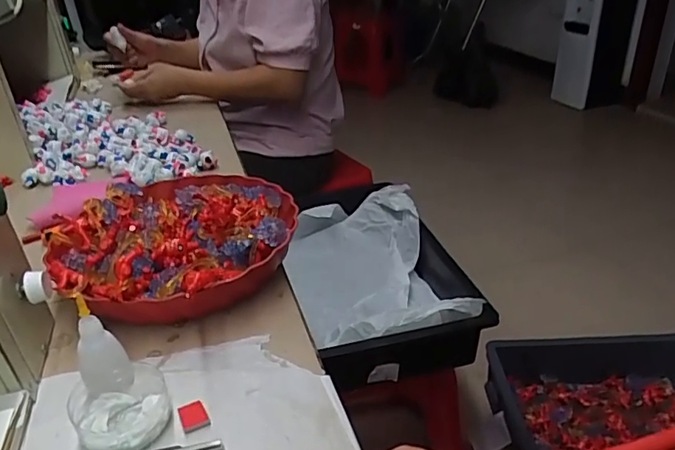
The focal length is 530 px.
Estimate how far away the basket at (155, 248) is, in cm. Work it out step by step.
Edge pixels: (42, 259), (294, 232)
Physical size ≈ 25.7 cm
Size in the image = √((294 - 42)² + (259 - 232)²) = 253 px
Depth = focal length × physical size / size in the image = 530 × 25.7 / 253 = 53.8 cm
